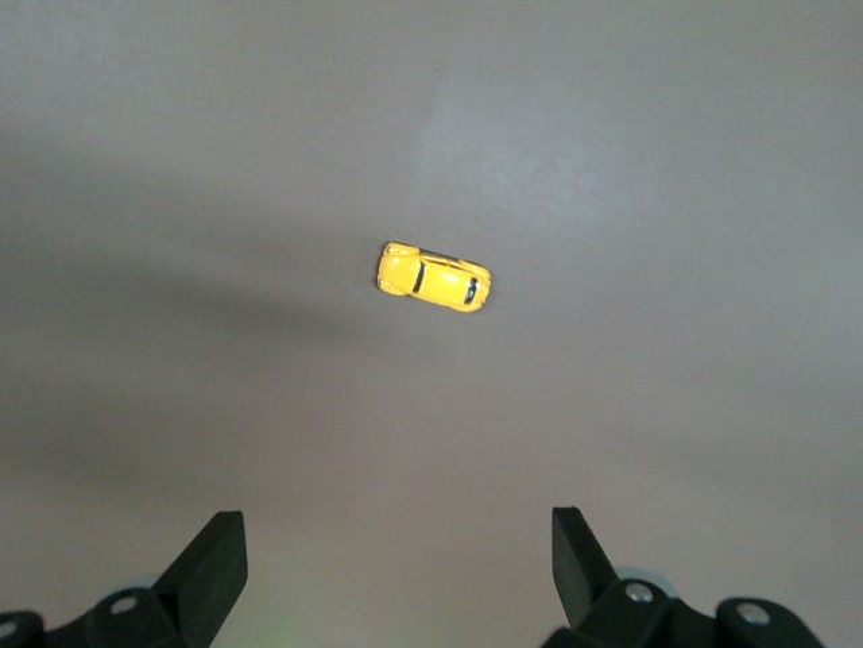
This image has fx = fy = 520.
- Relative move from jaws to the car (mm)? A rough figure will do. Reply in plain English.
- The TCP reaches the car after a tool-frame translation of 11 millimetres to the right, 67 millimetres up and 311 millimetres forward.
